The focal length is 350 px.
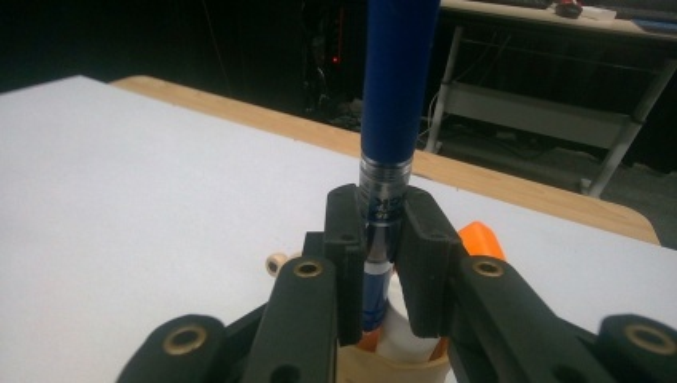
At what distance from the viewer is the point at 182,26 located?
1227mm

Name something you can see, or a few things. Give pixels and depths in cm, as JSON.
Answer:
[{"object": "blue pen", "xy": [395, 88], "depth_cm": 5.9}]

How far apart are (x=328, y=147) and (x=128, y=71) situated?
0.98m

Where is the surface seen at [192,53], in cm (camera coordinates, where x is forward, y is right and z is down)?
(128.8, -54.6, -51.5)

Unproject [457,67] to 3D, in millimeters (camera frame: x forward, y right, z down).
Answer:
(1618, 554, -578)

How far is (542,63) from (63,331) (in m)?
1.98

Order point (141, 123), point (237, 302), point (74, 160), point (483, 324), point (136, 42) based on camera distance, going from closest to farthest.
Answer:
point (483, 324) < point (237, 302) < point (74, 160) < point (141, 123) < point (136, 42)

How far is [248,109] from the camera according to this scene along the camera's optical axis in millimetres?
537

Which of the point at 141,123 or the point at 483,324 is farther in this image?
the point at 141,123

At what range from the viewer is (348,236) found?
65mm

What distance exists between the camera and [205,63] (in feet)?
4.42

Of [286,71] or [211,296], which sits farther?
[286,71]

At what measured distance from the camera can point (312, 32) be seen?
176.7 cm

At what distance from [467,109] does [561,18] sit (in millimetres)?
658

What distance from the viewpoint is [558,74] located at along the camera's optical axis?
166.3cm

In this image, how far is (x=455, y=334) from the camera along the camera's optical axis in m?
0.07

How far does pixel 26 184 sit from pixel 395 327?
375mm

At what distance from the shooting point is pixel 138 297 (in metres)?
0.23
